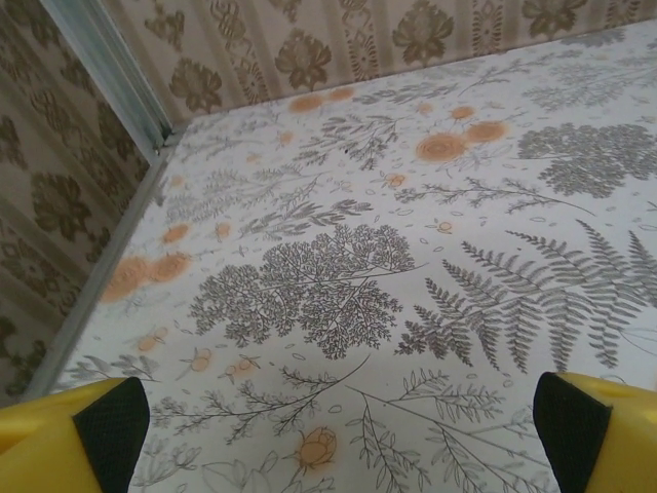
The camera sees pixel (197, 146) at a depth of 44.2 cm.
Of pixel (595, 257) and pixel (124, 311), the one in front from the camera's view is pixel (595, 257).
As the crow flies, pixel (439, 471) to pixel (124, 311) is 23.7 cm.
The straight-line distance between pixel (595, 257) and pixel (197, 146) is 38.8 cm.
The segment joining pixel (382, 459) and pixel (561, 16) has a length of 48.8 cm.
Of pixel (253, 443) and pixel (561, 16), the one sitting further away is pixel (561, 16).
